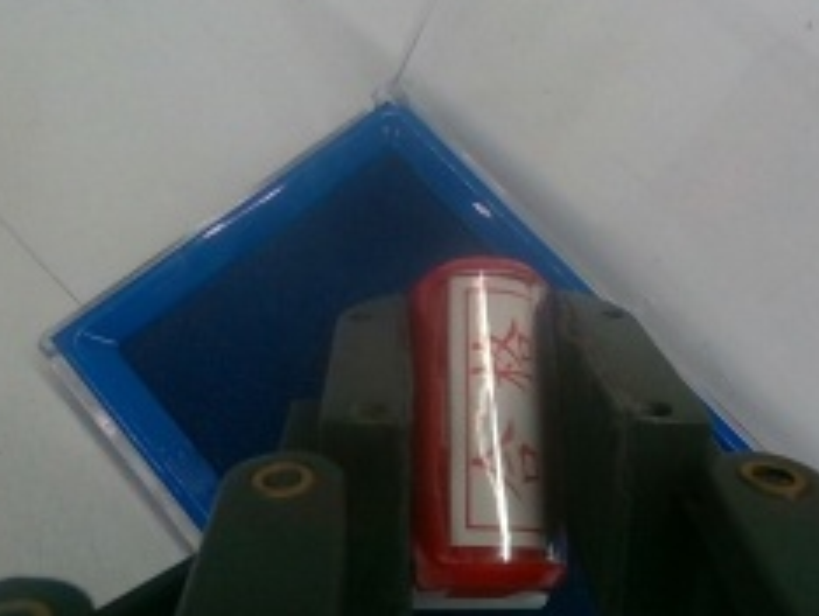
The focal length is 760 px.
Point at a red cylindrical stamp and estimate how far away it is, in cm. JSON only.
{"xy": [488, 554], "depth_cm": 8.1}
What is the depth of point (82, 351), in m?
0.13
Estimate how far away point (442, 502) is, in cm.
8.4
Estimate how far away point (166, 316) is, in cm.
13.9
